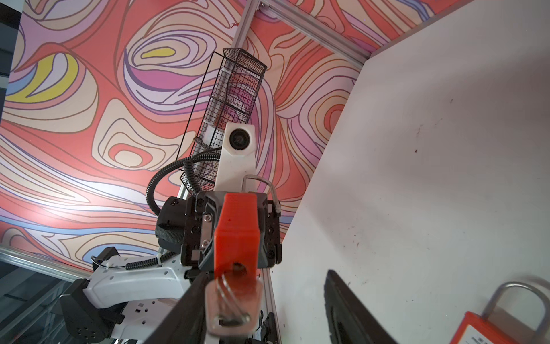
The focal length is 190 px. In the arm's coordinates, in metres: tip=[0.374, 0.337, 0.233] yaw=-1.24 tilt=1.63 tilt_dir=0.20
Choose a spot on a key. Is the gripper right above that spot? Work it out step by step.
Key: pixel (235, 310)
Spot straight below the gripper: below the picture
Offset right in the picture: about 0.001 m
Offset up in the picture: about -0.017 m (as if seen from straight overhead; perspective puts the point's pixel above the landing spot)
Picture right, in the arm's axes = (cos(yaw), sin(yaw)) = (cos(-1.24), sin(-1.24)) = (0.325, -0.946)
Picture up, in the arm's axes = (-sin(yaw), cos(yaw)) = (0.946, 0.325)
Move = offset right * picture right + offset up * picture up = 0.001 * (0.325, -0.946) + (-0.017) * (0.946, 0.325) = (-0.016, -0.006) m
Goal = tip + move = (0.374, 0.337) + (-0.016, -0.006) = (0.358, 0.331) m
Distance to move = sqrt((-0.016)^2 + (-0.006)^2) = 0.017 m
Lined up (within 0.02 m)? 0.017 < 0.02, so yes
